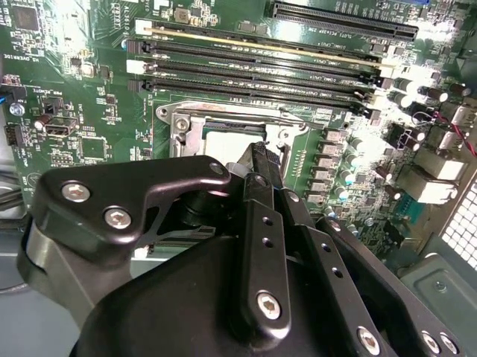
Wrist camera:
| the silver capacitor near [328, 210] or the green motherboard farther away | The silver capacitor |
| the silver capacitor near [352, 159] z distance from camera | 21 centimeters |
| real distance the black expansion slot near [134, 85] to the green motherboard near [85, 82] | 4 centimeters |
